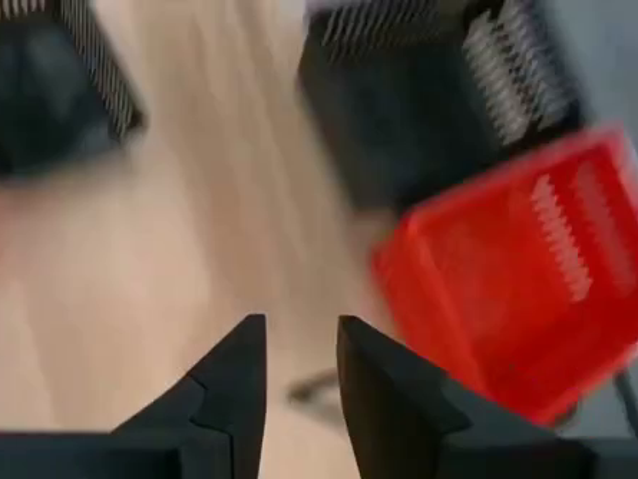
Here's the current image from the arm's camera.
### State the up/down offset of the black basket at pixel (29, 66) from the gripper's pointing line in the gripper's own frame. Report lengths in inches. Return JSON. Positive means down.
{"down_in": -2.8}

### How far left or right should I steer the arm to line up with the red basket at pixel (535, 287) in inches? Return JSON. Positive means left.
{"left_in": -7.2}

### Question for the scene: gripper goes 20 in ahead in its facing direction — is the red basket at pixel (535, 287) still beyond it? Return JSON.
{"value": false}

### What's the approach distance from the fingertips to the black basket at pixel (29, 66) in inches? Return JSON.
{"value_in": 12.1}

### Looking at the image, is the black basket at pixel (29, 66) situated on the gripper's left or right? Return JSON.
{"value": "left"}

